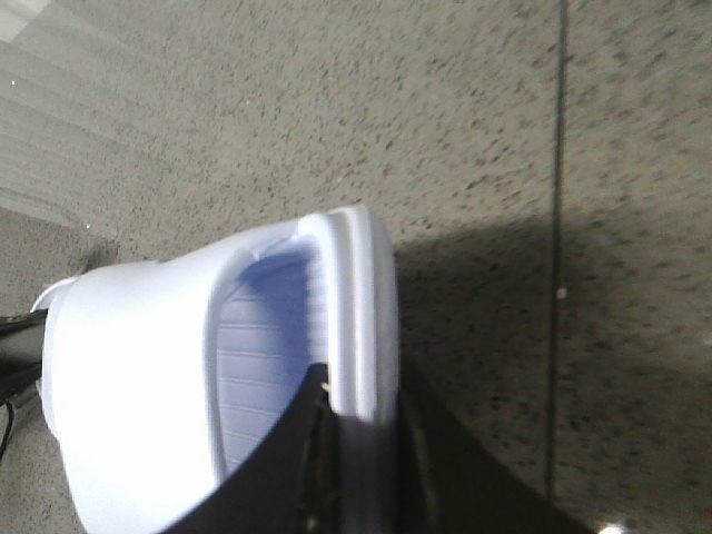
In this image, the depth of the spot at (350, 367) is roughly 97 millimetres.
Measured from the camera, the spot at (495, 387) is 179 millimetres away.
From the look of it, the spot at (342, 435) is 94 millimetres from the camera.
